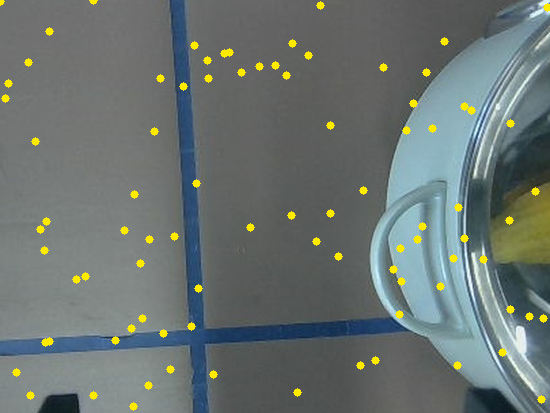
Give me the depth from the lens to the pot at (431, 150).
32.0 centimeters
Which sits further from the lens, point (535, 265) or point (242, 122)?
point (242, 122)
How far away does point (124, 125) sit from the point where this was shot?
40.3 centimeters
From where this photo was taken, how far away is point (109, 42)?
40.1 centimeters
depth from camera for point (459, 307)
29.5 centimeters
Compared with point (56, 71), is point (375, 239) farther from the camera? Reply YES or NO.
NO
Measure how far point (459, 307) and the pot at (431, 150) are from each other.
7.8 centimeters
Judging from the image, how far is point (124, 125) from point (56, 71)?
5.7 centimeters
